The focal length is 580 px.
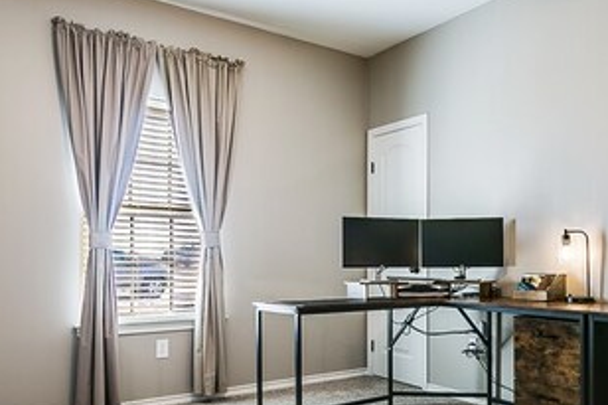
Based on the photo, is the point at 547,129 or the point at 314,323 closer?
the point at 547,129

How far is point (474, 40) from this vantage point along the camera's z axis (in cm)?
423

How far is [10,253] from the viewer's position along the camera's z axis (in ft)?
12.4

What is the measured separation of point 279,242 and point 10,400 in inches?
81.6

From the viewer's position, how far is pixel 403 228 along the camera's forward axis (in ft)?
13.3

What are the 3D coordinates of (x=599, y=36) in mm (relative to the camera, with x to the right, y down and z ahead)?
(1743, -972, 3340)

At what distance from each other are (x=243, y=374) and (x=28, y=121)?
224 centimetres

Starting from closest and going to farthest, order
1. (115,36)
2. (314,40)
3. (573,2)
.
(573,2) → (115,36) → (314,40)

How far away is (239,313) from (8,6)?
2.46 m

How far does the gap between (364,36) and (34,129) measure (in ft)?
8.28

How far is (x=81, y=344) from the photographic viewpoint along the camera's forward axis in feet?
12.6

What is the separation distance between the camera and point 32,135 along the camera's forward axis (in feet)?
12.9

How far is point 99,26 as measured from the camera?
4.19 metres

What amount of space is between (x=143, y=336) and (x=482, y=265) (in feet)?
7.79

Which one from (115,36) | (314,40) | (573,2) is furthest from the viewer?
(314,40)

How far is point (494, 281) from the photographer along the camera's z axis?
3.82 meters

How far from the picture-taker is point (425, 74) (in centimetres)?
469

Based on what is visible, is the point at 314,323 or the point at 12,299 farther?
the point at 314,323

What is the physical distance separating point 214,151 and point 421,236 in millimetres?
1640

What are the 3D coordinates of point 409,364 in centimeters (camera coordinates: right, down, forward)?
(88, 133, 463)

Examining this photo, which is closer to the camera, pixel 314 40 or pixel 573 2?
pixel 573 2

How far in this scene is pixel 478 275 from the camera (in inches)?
162

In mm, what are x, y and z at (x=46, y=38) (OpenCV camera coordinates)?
(-1584, -1008, 4021)
